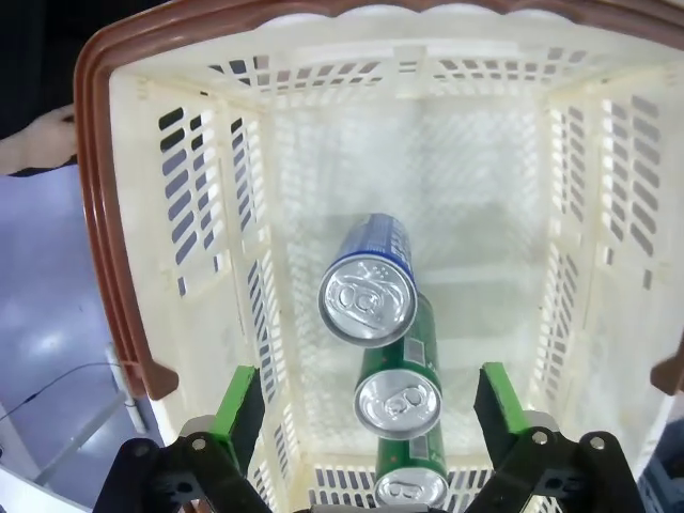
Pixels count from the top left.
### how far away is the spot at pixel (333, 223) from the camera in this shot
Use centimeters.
The spot at pixel (333, 223) sits about 32.0 centimeters away.

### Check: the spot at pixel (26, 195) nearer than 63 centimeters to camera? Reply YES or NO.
NO

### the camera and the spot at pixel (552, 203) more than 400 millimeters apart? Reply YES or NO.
NO

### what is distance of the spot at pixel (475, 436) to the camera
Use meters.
It's roughly 0.361 meters from the lens.

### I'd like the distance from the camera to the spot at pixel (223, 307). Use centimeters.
Somewhere near 23.1 centimeters.

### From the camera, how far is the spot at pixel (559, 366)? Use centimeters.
Somewhere near 25.7 centimeters.

